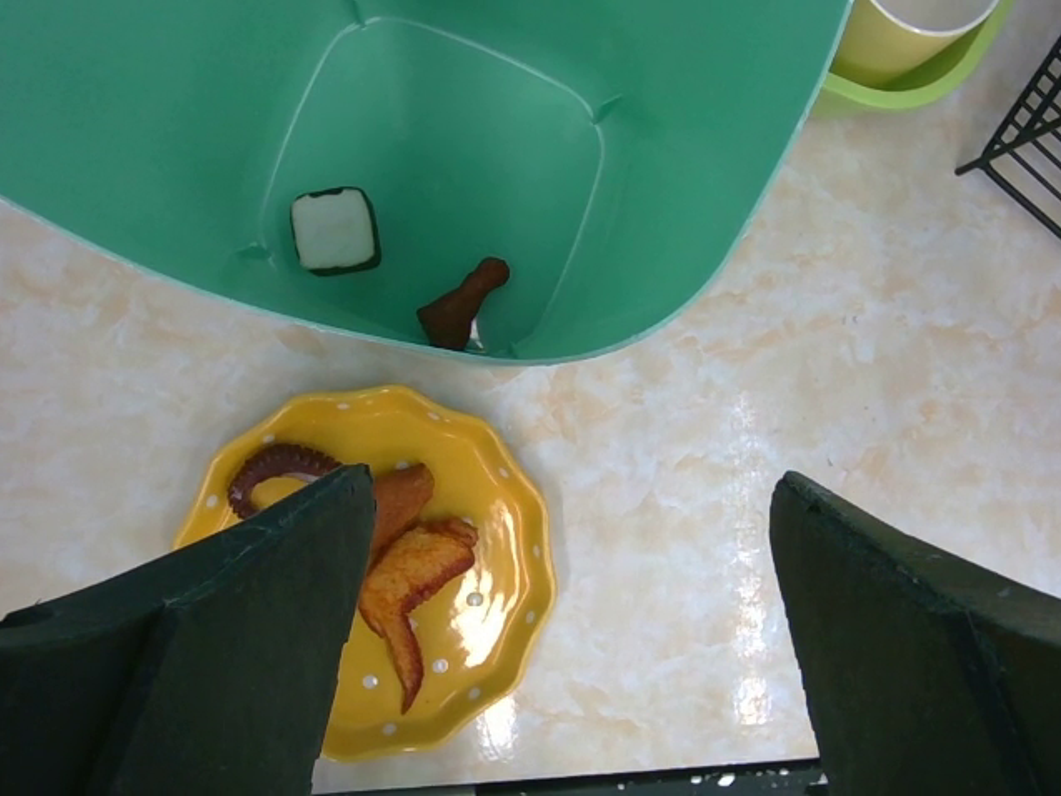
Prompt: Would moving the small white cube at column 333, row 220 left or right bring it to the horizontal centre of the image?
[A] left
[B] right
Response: [B] right

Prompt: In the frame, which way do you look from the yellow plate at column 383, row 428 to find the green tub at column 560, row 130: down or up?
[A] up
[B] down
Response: [A] up

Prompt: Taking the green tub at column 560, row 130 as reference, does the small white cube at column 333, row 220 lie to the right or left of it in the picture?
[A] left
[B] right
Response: [A] left

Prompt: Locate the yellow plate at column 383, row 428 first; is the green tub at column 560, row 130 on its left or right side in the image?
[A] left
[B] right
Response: [B] right

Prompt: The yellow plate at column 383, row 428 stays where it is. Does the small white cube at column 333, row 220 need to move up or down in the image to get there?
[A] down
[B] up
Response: [A] down

